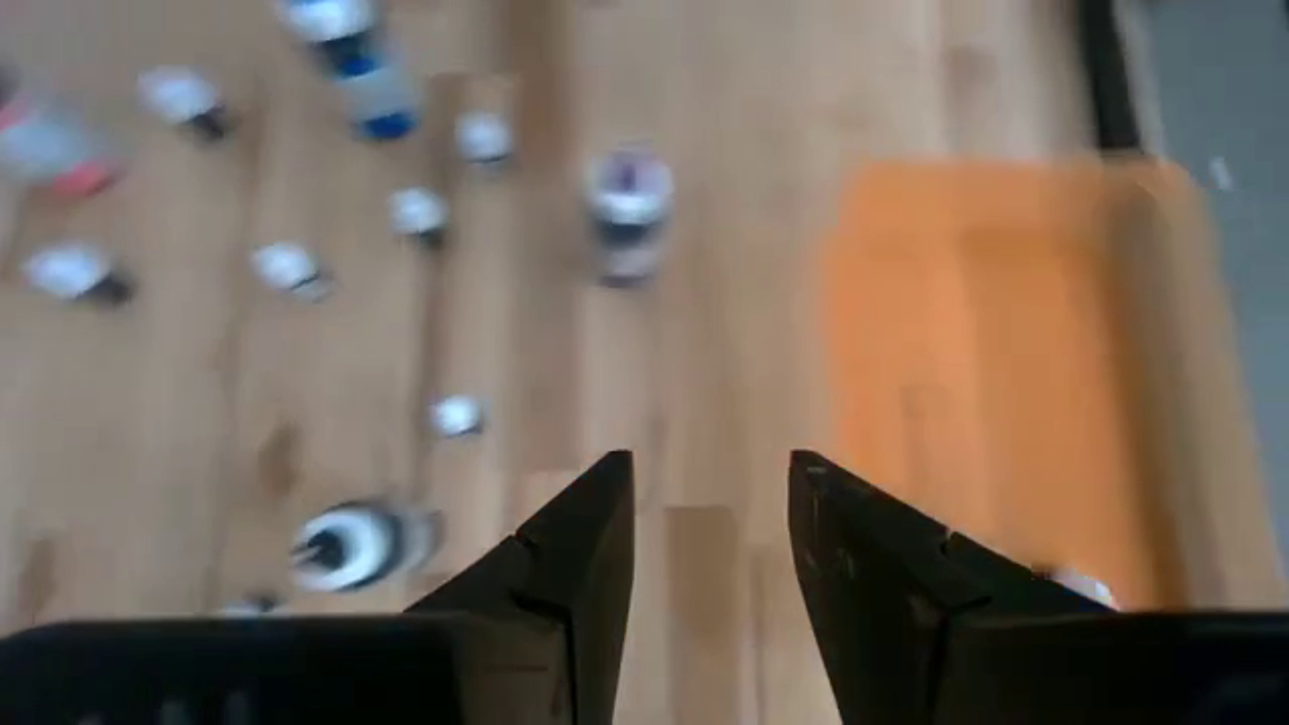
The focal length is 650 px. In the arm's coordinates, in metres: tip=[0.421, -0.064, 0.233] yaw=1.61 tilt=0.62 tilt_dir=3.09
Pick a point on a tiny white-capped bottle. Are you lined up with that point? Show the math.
Tiny white-capped bottle: at (284, 262)
Where the gripper would land, going straight down: (641, 514)
Error right in the picture ≈ -0.175 m
Error up in the picture ≈ 0.115 m
Picture right, in the arm's axes = (cos(yaw), sin(yaw)) = (cos(1.61), sin(1.61)) = (-0.039, 0.999)
Picture up, in the arm's axes = (-sin(yaw), cos(yaw)) = (-0.999, -0.039)
Move = error right × picture right + error up × picture up = -0.175 × (-0.039, 0.999) + 0.115 × (-0.999, -0.039) = (-0.108, -0.179) m
Goal = tip + move = (0.421, -0.064) + (-0.108, -0.179) = (0.313, -0.243) m
Length of the move = √((-0.108)² + (-0.179)²) = 0.209 m
Lined up (within 0.02 m)? 0.209 ≥ 0.02, so no
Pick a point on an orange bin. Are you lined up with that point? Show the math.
Orange bin: at (1040, 405)
Where the gripper would land, going straight down: (641, 514)
Error right in the picture ≈ 0.227 m
Error up in the picture ≈ 0.061 m
Picture right, in the arm's axes = (cos(yaw), sin(yaw)) = (cos(1.61), sin(1.61)) = (-0.039, 0.999)
Picture up, in the arm's axes = (-sin(yaw), cos(yaw)) = (-0.999, -0.039)
Move = error right × picture right + error up × picture up = 0.227 × (-0.039, 0.999) + 0.061 × (-0.999, -0.039) = (-0.070, 0.224) m
Goal = tip + move = (0.421, -0.064) + (-0.070, 0.224) = (0.351, 0.160) m
Length of the move = √((-0.070)² + 0.224²) = 0.235 m
Lined up (within 0.02 m)? 0.235 ≥ 0.02, so no
